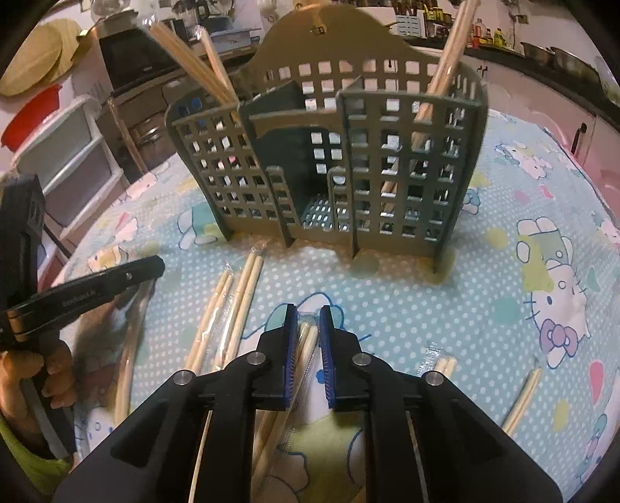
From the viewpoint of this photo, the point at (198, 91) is 13.0 cm away.
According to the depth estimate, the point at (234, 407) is 5.6 cm from the camera.
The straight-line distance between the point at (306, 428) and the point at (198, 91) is 22.3 cm.
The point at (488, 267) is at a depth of 13.0 cm.
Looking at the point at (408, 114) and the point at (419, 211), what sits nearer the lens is the point at (408, 114).
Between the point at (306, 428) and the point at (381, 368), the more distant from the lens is the point at (306, 428).
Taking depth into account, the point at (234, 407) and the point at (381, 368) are 5.0 cm apart.
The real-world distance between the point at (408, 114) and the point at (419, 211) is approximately 5.6 cm.
